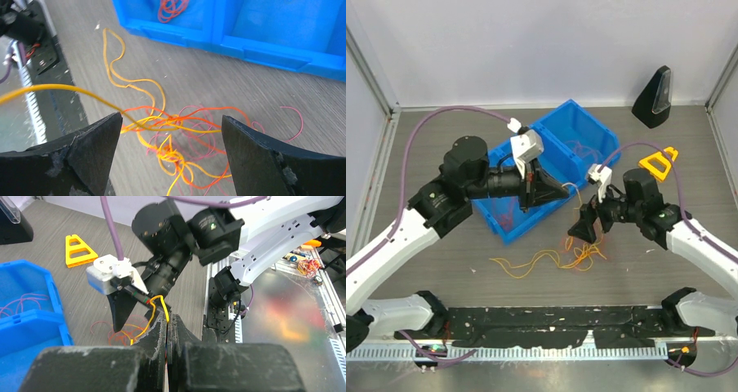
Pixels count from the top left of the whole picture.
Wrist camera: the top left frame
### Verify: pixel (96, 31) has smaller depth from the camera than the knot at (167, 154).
no

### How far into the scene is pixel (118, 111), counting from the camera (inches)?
12.6 in.

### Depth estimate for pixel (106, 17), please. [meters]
About 0.367 m.

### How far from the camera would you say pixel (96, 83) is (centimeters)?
Estimated at 34.5 cm.

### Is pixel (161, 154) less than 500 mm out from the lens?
yes

